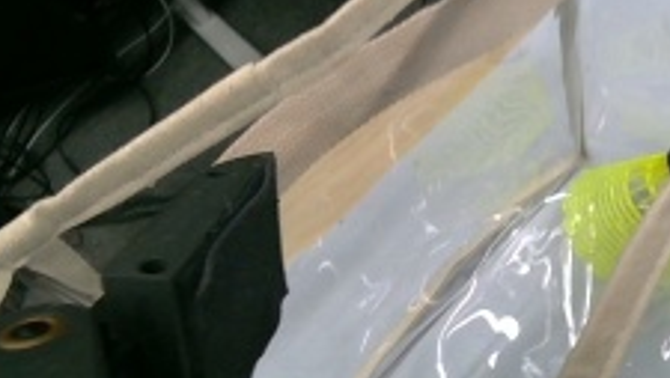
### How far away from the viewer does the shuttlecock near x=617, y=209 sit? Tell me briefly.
It's about 309 mm away.

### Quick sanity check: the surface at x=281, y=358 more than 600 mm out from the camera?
no

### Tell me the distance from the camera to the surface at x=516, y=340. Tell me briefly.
Close to 305 mm.

